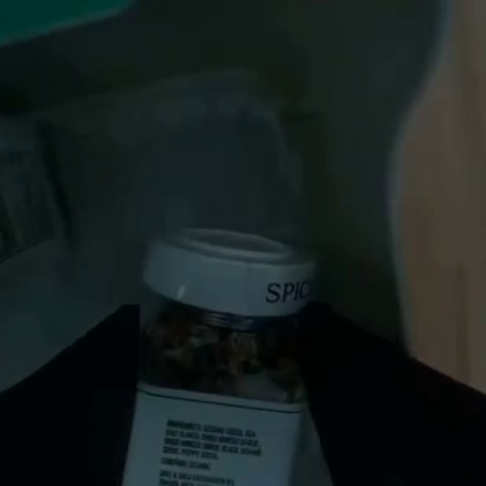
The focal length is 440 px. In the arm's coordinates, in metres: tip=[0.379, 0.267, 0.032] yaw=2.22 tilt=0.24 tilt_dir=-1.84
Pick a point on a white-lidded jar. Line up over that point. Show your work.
White-lidded jar: pixel (223, 343)
Spot straight below the gripper: (223, 323)
Error right in the picture ≈ 0.001 m
Error up in the picture ≈ 0.003 m
Picture right, in the arm's axes = (cos(yaw), sin(yaw)) = (cos(2.22), sin(2.22)) = (-0.605, 0.797)
Picture up, in the arm's axes = (-sin(yaw), cos(yaw)) = (-0.797, -0.605)
Move = error right * picture right + error up * picture up = 0.001 * (-0.605, 0.797) + 0.003 * (-0.797, -0.605) = (-0.003, -0.001) m
Target = tip + move = (0.379, 0.267) + (-0.003, -0.001) = (0.376, 0.266) m
Length of the move = sqrt((-0.003)^2 + (-0.001)^2) = 0.003 m
Lined up before the move (within 0.02 m)? 0.003 < 0.02, so yes
